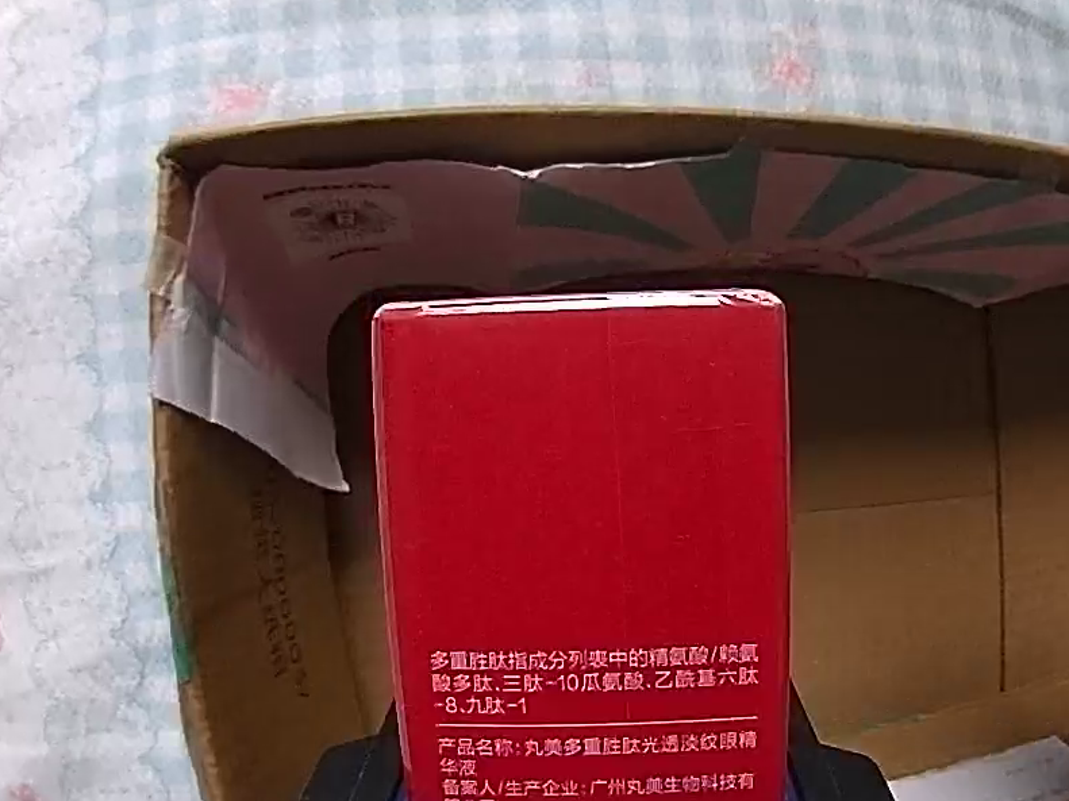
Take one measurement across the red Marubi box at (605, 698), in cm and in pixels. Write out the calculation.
Physical span ≈ 3.8 cm
Edges: (398, 704), (787, 694)
Apparent span = √((787 - 398)² + (704 - 694)²) = 389 px
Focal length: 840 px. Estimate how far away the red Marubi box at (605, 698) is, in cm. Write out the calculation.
Depth = focal length × physical span / apparent span = 840 × 3.8 / 389 = 8.2 cm
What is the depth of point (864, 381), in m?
0.24
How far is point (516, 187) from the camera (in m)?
0.15
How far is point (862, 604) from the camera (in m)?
0.25
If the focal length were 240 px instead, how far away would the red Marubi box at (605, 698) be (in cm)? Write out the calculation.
Depth = focal length × physical span / apparent span = 240 × 3.8 / 389 = 2.3 cm
